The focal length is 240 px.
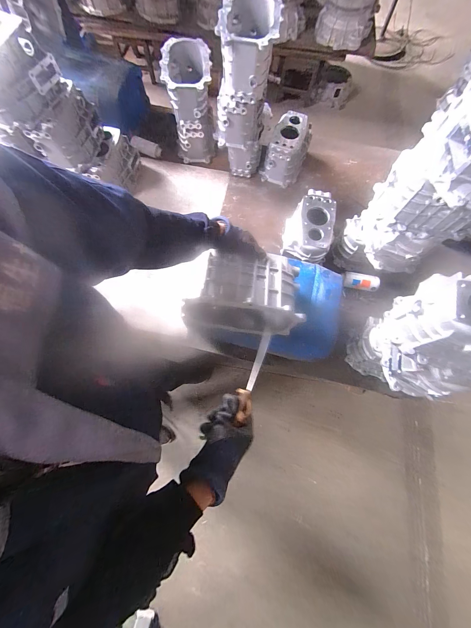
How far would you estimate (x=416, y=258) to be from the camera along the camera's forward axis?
692 millimetres

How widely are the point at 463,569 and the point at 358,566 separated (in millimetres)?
465

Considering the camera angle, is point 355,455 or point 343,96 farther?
point 343,96

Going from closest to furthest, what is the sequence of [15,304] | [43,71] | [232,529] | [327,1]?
[15,304]
[43,71]
[232,529]
[327,1]

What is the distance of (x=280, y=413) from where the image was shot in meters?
1.23

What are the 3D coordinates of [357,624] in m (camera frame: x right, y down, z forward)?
(0.517, 1.308, 1.086)

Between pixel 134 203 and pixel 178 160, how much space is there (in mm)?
1000

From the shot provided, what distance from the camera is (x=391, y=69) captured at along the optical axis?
1771 millimetres

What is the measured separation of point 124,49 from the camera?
1768 millimetres

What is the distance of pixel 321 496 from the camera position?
1.13 m

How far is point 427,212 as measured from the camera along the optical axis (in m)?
0.59

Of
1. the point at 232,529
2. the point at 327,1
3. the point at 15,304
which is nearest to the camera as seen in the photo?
the point at 15,304

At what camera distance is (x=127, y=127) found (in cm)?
109.1

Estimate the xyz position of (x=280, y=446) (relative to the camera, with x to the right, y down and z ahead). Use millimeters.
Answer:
(217, 626, 1191)

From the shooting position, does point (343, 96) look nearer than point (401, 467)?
No

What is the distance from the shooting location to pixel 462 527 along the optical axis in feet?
3.76

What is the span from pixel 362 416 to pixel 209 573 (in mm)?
943

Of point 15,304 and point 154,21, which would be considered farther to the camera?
point 154,21

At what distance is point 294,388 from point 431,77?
255.7 centimetres

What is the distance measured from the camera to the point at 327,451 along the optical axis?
1.20 meters

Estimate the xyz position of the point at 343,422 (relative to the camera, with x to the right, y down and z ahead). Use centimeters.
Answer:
(53.6, 52.8, 122.0)

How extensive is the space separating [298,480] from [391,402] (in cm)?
57.5

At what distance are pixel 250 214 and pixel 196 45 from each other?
652mm
